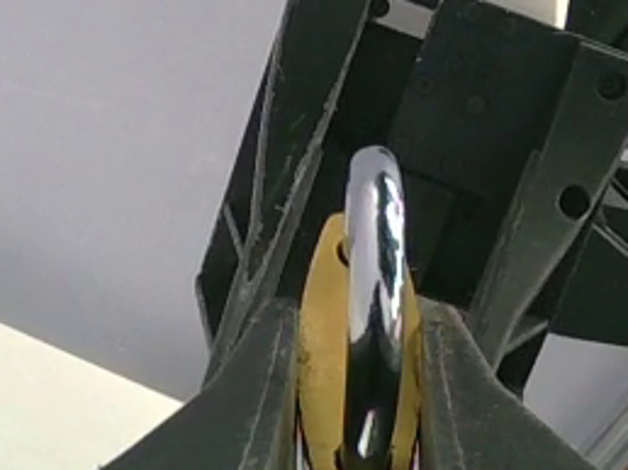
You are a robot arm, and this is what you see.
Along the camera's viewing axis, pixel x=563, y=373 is 81.3 cm out.
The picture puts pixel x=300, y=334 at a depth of 12.7 cm.
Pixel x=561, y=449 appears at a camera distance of 8.8 cm.
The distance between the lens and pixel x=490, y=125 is 23.8 cm.
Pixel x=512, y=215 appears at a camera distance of 23.1 cm.
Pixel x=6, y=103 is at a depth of 64.1 cm.
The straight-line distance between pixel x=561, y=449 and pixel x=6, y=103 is 60.7 cm.
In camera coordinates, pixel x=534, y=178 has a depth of 22.9 cm.
